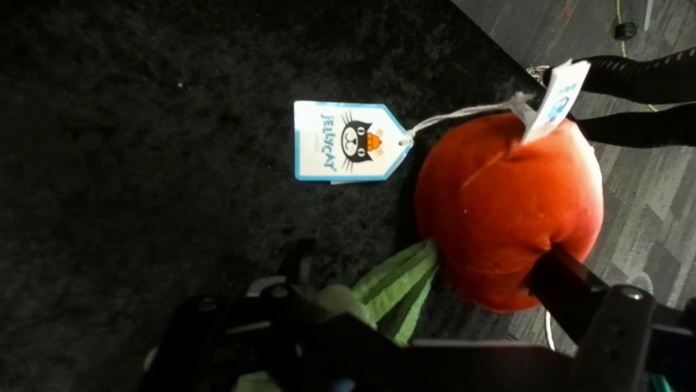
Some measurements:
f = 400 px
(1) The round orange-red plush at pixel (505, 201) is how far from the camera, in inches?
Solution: Approximately 5.9 in.
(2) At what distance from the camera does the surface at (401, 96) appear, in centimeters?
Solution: Roughly 18.8 cm from the viewpoint.
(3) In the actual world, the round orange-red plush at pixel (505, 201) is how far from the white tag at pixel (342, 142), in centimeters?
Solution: My estimate is 7.2 cm.
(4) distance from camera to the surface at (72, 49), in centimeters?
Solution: It's about 13.4 cm away.
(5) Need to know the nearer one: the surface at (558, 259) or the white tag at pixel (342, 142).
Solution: The closer one is the surface at (558, 259).
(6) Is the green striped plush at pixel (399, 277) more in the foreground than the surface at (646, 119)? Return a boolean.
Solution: true
